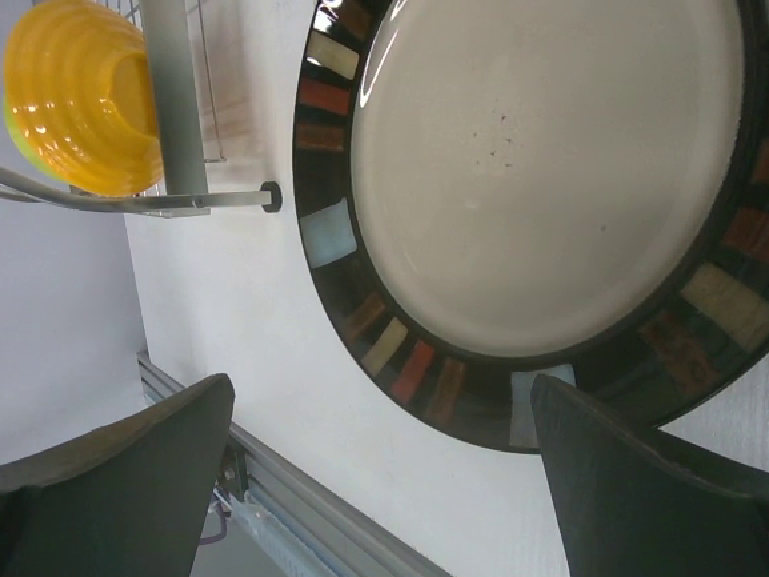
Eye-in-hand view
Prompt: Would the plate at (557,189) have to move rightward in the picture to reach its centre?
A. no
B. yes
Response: A

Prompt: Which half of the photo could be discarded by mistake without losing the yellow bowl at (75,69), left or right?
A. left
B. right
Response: B

